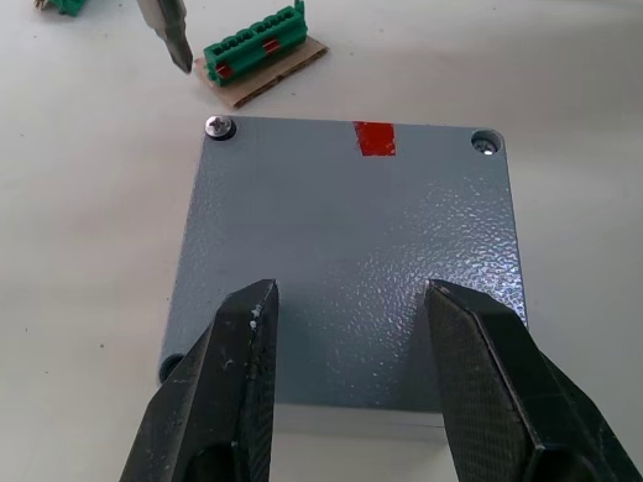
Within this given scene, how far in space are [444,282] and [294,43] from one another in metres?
0.14

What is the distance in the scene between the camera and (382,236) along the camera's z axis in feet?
0.36

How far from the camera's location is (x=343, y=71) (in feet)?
0.65

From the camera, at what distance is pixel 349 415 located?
0.322ft

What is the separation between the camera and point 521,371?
65 mm

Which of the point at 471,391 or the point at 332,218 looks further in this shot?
the point at 332,218

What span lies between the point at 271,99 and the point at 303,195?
8.9 centimetres

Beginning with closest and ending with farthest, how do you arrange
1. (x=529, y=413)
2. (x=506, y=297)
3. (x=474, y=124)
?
(x=529, y=413)
(x=506, y=297)
(x=474, y=124)

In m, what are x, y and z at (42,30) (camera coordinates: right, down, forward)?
(-0.118, -0.089, 0.202)

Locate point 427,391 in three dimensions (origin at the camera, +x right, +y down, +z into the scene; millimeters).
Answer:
(20, 29, 94)

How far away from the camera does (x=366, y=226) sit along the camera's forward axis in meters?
0.11

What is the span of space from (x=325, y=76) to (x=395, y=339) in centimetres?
13.1

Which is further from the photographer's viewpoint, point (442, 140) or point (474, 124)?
point (474, 124)

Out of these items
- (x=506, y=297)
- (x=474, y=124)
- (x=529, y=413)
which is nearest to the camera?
(x=529, y=413)

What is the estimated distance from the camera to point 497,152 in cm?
12.1

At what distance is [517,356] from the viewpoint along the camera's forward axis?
0.07m

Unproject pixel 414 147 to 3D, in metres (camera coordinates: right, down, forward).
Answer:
(0.023, -0.023, 0.122)

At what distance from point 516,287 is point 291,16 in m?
0.14

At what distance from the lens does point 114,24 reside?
20.5 centimetres

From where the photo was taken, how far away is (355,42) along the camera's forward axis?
0.20m

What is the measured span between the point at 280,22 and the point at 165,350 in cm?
14.2

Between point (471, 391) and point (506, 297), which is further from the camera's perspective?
point (506, 297)

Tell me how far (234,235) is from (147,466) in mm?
62
